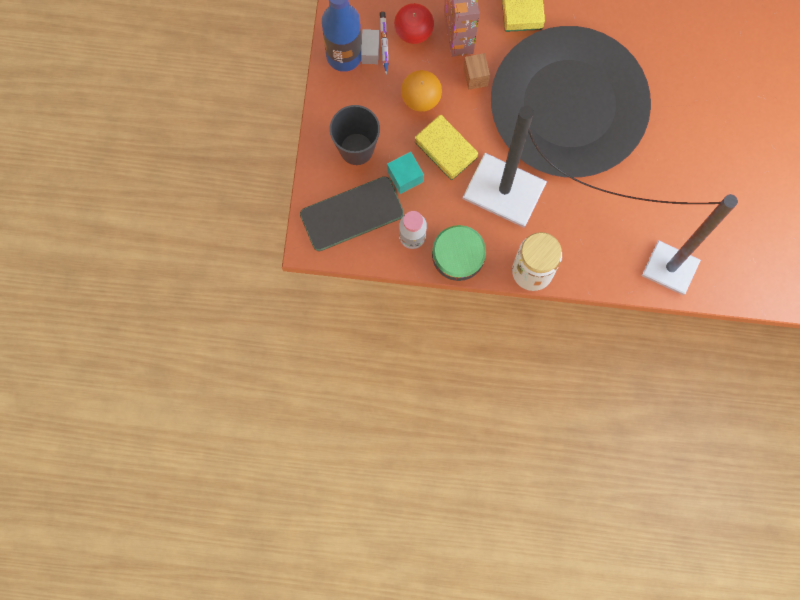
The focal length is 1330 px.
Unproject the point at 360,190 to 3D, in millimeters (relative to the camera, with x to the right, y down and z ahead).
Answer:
(-64, -177, 2151)

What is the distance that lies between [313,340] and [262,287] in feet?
0.509

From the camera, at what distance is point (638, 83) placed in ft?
7.163

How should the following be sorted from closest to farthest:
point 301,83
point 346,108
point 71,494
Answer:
point 346,108 < point 71,494 < point 301,83

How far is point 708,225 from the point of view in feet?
6.047

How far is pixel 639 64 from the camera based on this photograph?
2.188 m

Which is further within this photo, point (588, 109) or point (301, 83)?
point (301, 83)

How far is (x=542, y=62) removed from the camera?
2198 mm

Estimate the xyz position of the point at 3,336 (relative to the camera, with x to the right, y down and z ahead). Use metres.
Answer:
(-0.819, 0.075, 2.749)

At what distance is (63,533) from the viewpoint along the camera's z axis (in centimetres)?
266.8

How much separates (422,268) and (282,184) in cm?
76.5

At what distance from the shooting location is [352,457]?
2.701m

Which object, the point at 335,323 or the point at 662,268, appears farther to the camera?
the point at 335,323

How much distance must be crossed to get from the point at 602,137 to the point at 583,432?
0.761m

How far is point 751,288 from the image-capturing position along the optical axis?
2.128 meters

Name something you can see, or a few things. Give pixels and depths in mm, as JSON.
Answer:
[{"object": "sponge", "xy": [446, 147], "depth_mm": 2146}, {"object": "phone", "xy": [351, 213], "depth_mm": 2143}]

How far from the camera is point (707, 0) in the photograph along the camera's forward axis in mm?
2228

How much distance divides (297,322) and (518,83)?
2.647 feet
